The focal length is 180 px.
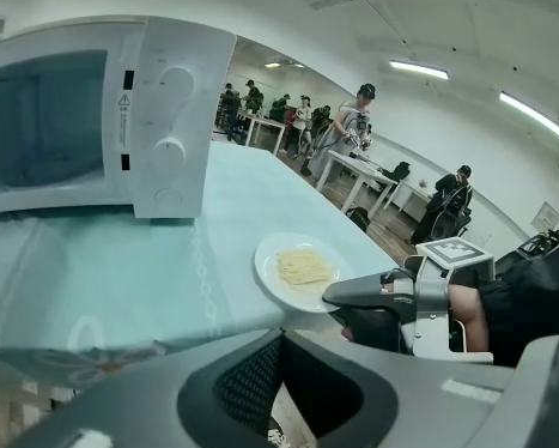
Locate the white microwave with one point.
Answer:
(80, 119)

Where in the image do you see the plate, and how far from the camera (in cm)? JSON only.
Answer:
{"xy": [271, 266], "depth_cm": 23.9}

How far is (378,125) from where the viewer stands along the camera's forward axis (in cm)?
428.6

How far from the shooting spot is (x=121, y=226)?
21.1 cm

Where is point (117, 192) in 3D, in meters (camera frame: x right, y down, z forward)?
(-0.231, -0.050, 0.209)

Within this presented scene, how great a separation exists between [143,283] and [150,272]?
0.054 feet

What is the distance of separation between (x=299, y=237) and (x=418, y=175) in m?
4.902

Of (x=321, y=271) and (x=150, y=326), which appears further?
(x=321, y=271)

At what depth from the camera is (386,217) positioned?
3.256 m

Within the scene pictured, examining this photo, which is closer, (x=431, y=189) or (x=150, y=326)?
(x=150, y=326)

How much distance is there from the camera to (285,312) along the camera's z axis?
19.9 centimetres

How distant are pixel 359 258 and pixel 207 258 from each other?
0.946 ft

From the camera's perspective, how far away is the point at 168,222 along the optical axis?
0.834ft

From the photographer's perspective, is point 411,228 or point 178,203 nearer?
point 178,203

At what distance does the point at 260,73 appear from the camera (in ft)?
16.045

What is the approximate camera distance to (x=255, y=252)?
25.0 centimetres

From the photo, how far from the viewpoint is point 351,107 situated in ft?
6.191

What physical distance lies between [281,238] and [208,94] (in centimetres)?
22.2

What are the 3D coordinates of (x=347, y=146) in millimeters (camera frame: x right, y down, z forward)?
(817, -947, 2042)
